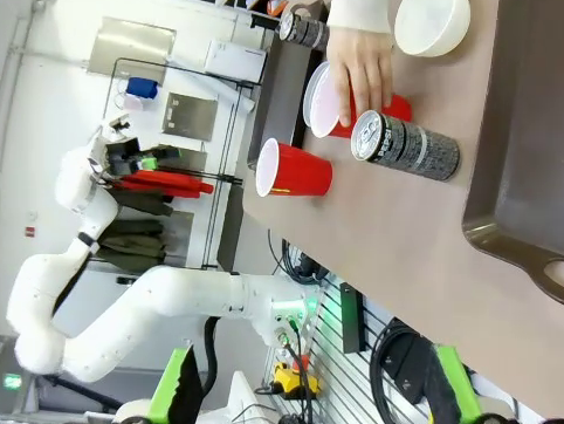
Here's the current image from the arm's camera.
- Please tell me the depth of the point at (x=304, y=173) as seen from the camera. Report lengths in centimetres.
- It's roughly 68.6 centimetres from the lens.
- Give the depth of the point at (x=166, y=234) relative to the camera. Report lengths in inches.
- Roughly 173.6 inches.
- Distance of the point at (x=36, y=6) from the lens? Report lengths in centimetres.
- 326.7 centimetres.
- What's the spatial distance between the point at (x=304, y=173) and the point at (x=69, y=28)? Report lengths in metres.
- roughly 3.907 metres
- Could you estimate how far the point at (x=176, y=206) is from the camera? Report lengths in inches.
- It's 171.9 inches away.
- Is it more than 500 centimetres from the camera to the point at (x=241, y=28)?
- no
